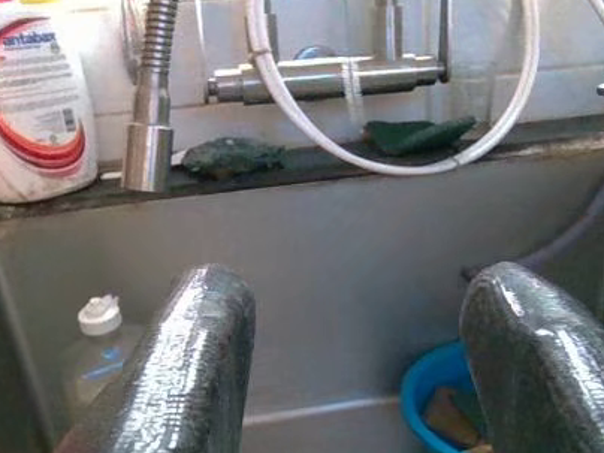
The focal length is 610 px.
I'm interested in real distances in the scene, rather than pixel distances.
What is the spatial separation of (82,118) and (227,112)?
4.23 inches

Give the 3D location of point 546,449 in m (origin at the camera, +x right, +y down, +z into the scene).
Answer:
(0.028, 0.026, 0.067)

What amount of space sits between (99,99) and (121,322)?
0.593 feet

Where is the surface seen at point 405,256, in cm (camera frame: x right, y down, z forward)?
(8.6, 2.5, 49.1)

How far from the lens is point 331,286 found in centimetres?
48.8

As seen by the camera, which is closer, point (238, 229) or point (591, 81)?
point (238, 229)

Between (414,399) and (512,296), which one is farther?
(414,399)

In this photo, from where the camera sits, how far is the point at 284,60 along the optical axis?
484 millimetres

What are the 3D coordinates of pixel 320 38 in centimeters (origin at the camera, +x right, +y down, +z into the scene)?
(1.5, -15.0, 48.5)

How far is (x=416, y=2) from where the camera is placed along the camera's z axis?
469mm

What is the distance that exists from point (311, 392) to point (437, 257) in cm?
16.2

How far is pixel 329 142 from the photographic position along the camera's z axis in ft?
1.420

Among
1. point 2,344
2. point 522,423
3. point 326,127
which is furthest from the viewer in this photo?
point 326,127

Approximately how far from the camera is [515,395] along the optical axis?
7.7 cm

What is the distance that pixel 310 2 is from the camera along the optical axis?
47.7 centimetres

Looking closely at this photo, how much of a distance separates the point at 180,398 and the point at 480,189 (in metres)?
0.451

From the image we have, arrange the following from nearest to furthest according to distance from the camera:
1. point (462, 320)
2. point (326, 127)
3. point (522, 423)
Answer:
point (522, 423), point (462, 320), point (326, 127)

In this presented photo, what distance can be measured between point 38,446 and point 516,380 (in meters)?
0.475

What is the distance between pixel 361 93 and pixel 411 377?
0.232 meters

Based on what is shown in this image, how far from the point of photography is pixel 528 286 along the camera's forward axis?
0.283ft

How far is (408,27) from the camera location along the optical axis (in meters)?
0.469

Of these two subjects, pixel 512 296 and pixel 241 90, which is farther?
pixel 241 90

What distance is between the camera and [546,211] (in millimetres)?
498
